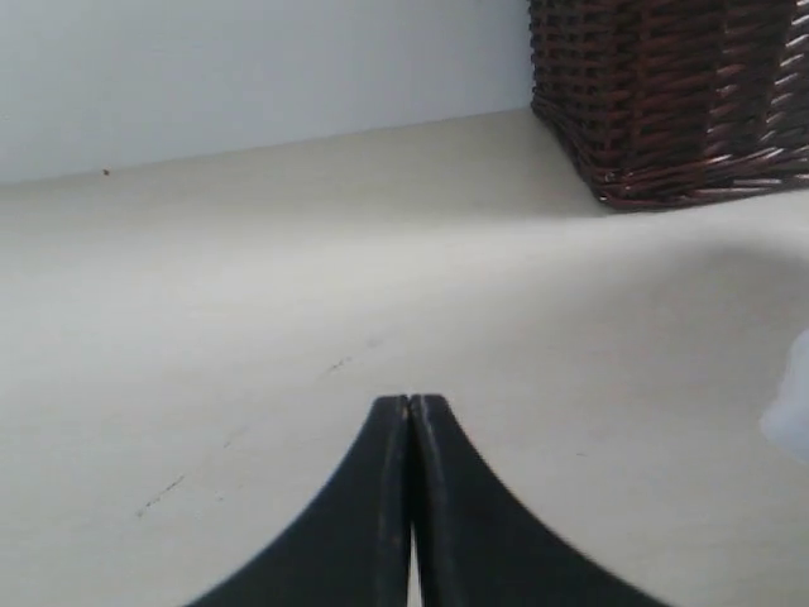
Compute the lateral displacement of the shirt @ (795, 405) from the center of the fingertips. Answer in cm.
19.8 centimeters to the right
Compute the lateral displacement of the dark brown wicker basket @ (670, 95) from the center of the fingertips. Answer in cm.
18.2 centimeters to the right
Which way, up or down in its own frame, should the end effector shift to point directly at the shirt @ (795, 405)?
down
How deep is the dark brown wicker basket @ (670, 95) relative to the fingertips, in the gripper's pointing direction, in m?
~0.345 meters
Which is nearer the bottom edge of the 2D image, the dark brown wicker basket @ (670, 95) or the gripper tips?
the gripper tips
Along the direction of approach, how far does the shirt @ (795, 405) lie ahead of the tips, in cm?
~17.5 centimeters
